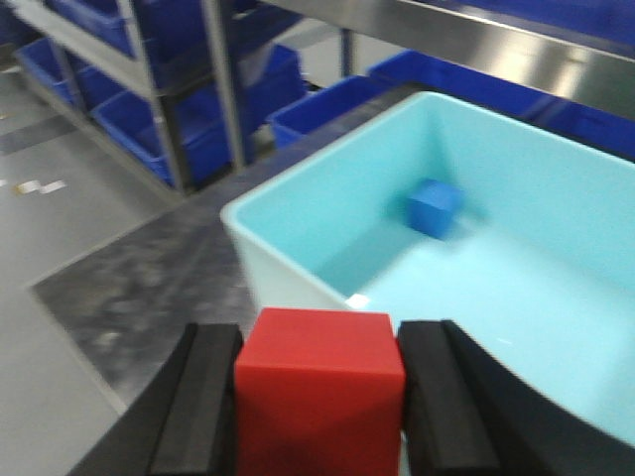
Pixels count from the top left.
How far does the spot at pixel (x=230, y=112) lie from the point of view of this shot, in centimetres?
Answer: 112.6
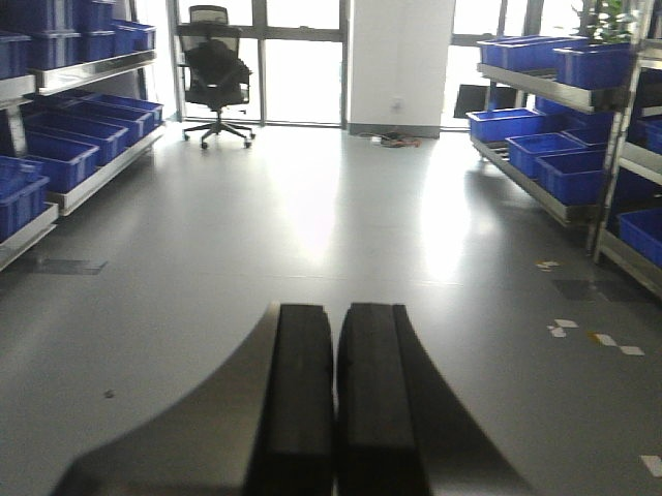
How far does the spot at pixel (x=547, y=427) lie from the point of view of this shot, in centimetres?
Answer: 140.6
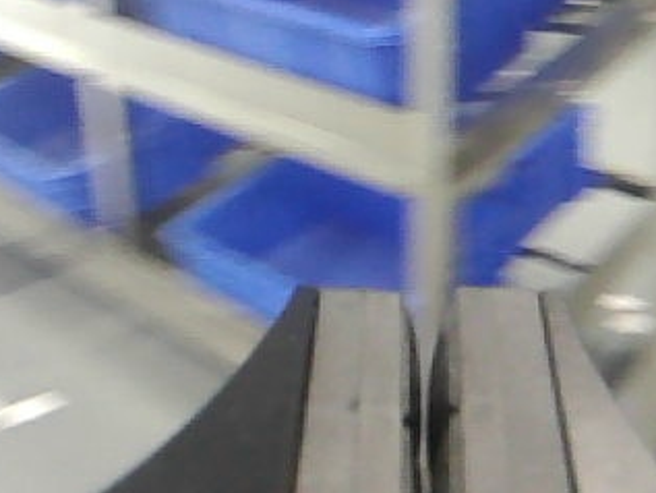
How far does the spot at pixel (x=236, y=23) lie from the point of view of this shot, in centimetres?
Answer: 134.9
